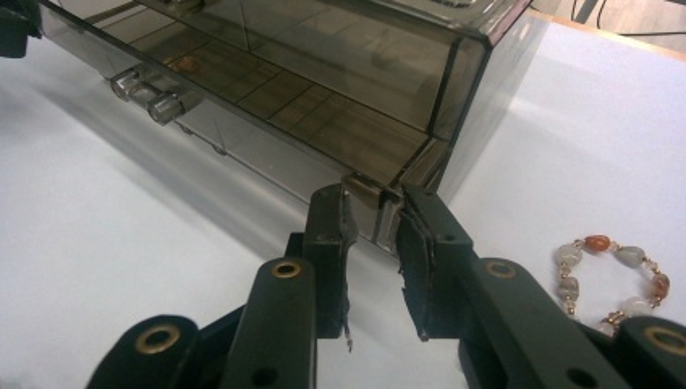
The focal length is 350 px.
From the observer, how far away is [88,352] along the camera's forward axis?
5.24 inches

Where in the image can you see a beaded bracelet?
(612, 274)

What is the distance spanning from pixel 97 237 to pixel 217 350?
5.40 inches

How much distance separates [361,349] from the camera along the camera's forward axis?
0.441 feet

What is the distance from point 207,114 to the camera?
0.451ft

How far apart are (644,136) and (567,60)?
82mm

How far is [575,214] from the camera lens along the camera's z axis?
0.172 metres

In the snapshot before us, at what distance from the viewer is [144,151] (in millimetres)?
197

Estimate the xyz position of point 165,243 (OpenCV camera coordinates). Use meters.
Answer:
(-0.081, 0.023, 0.162)

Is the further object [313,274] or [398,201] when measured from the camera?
[398,201]

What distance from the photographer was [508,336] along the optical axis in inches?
2.11

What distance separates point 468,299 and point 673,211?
0.579 feet

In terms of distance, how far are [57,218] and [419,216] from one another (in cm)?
17.9

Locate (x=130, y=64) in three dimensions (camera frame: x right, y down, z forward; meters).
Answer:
(-0.098, -0.060, 0.161)

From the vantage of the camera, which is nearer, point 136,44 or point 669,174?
point 669,174

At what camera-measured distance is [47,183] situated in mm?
182

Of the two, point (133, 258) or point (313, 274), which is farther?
point (133, 258)

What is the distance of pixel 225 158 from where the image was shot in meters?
0.193
